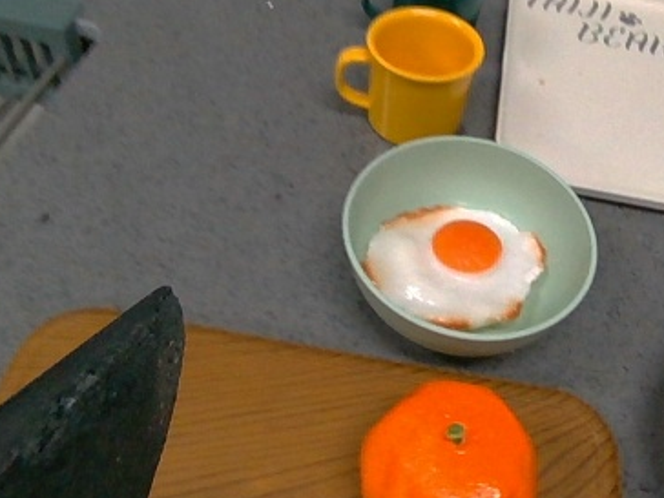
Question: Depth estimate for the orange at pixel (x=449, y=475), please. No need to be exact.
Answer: 285 mm

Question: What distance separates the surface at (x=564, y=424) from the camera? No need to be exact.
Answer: 358 mm

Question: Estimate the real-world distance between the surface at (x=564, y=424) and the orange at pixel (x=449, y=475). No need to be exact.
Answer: 101 mm

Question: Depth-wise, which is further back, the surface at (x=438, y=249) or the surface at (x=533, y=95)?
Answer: the surface at (x=533, y=95)

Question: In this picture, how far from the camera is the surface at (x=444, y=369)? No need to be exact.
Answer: 378 mm

